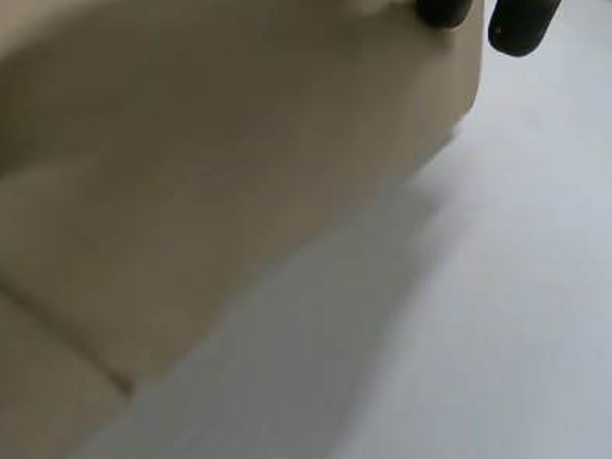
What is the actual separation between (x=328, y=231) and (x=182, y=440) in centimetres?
12.0

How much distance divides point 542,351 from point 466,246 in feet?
0.202

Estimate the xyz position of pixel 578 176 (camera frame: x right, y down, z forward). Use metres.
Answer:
(0.165, -0.033, 0.388)

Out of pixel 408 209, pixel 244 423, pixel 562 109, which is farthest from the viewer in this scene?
pixel 562 109

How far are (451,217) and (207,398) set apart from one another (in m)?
0.165

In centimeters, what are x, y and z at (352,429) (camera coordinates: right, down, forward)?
(1.8, 8.0, 25.7)

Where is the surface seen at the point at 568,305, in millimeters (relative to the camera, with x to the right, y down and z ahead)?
(133, 38, 328)

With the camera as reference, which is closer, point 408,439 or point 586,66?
point 408,439

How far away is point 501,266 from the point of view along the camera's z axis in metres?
0.329

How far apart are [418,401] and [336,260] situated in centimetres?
7.2

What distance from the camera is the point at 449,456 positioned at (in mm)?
264

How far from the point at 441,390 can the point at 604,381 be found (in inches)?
3.43

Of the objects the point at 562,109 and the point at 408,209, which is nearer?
the point at 408,209

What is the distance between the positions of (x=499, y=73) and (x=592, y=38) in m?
0.125

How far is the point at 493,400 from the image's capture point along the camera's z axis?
0.284m

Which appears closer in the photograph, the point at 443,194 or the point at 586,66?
the point at 443,194

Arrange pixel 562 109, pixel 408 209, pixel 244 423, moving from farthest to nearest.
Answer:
pixel 562 109
pixel 408 209
pixel 244 423

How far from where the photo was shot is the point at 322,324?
0.278 m

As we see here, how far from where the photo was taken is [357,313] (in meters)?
0.287

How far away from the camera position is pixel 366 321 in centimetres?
28.6

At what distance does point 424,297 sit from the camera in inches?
11.92

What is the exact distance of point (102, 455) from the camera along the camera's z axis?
22.1 cm

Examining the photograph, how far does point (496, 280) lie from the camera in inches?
12.71
